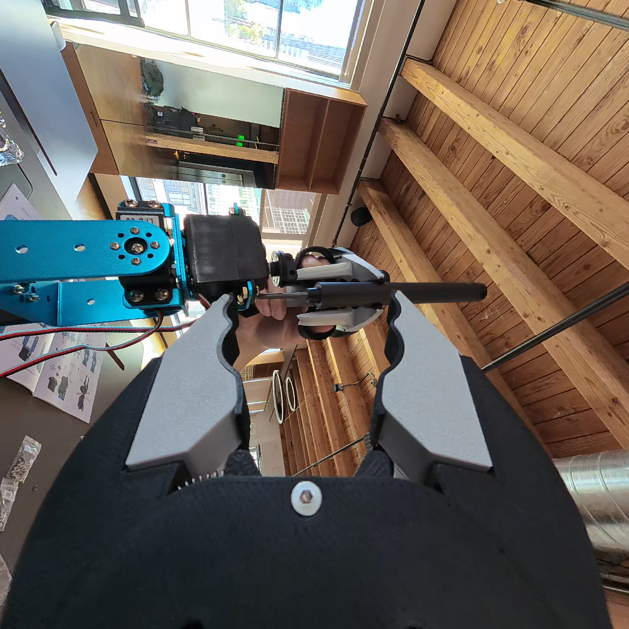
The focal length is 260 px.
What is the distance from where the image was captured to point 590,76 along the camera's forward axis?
1.54m

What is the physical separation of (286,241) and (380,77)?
2440mm

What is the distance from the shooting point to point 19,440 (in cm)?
41.2

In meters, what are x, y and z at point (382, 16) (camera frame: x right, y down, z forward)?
(0.597, -2.631, 2.330)

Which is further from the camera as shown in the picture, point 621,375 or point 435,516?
point 621,375

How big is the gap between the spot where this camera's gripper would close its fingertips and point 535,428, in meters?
2.52

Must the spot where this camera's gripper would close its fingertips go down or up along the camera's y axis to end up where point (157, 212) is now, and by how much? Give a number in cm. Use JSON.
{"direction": "up", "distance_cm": 3.7}

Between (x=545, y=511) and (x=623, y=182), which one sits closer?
(x=545, y=511)

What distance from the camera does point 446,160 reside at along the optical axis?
8.382 feet

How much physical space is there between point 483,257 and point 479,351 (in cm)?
80.8

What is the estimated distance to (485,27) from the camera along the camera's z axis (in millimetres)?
2119

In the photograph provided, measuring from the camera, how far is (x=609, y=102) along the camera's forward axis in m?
1.47

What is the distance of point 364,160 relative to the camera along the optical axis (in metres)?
2.92

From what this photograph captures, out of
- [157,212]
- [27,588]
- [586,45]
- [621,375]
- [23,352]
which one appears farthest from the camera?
[586,45]

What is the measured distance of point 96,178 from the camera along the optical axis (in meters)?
2.99

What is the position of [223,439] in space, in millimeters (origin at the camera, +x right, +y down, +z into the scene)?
(-24, 33, 69)

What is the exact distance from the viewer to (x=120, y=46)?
6.388 ft

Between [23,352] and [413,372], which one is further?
[23,352]

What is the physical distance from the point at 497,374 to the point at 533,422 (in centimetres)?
38.3

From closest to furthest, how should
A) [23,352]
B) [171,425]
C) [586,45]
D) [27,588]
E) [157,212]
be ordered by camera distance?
[27,588], [171,425], [157,212], [23,352], [586,45]

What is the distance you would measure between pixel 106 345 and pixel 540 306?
210.7 cm

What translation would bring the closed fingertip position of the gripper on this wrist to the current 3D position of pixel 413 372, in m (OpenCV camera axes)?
(0.032, 0.032, -0.071)

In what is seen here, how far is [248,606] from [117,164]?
344.5 centimetres

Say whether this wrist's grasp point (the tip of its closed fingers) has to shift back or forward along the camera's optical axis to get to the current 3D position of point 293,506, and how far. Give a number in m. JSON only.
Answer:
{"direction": "back", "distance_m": 0.103}

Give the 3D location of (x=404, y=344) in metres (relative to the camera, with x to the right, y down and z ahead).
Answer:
(0.032, 0.011, 0.094)

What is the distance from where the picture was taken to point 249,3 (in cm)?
232.3

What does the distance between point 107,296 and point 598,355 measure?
6.886 ft
